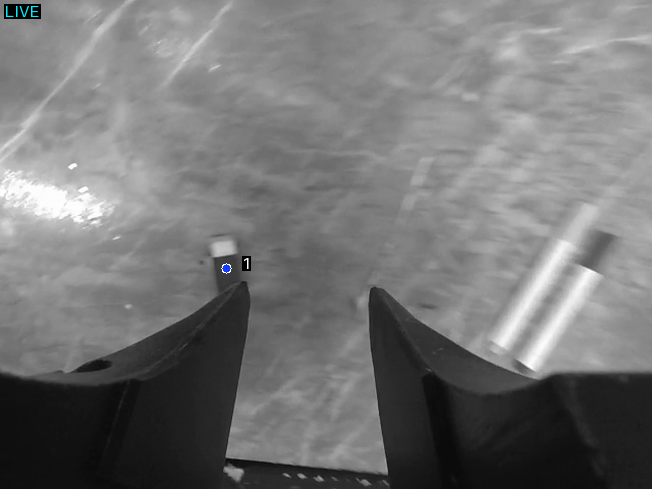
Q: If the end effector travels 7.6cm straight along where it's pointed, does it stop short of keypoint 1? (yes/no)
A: No
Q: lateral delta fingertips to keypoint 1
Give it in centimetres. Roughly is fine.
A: 4cm left
